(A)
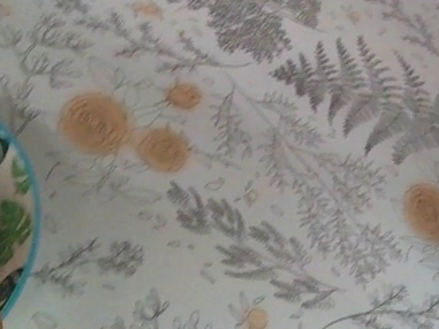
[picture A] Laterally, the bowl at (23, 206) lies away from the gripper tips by 0.09 m left.
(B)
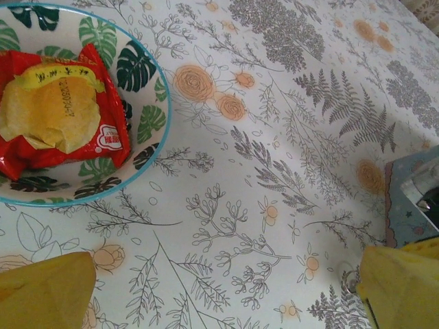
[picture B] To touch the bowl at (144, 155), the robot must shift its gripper 0.05 m left, 0.01 m up and 0.07 m forward.
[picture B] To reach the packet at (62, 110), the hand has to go left.
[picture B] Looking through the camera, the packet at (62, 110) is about 0.15 m away.
